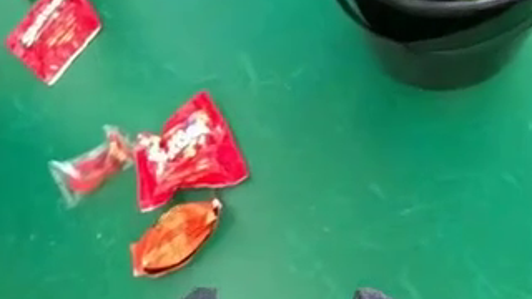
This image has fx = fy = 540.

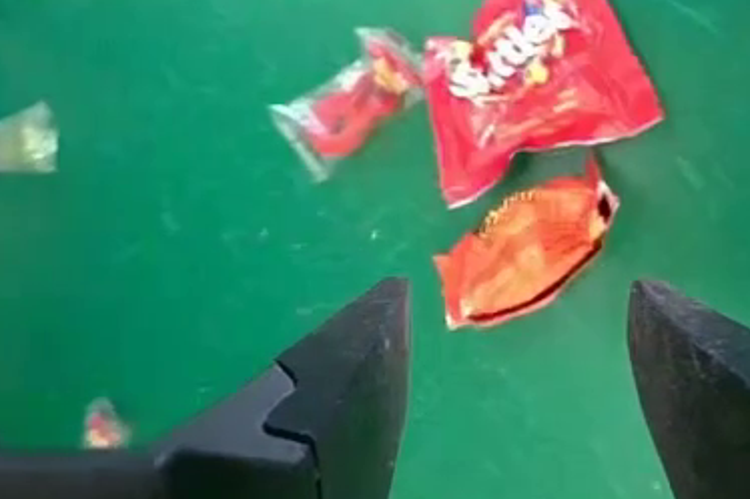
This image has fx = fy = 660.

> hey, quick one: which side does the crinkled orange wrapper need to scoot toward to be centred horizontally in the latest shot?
left
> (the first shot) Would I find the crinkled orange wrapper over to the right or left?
left
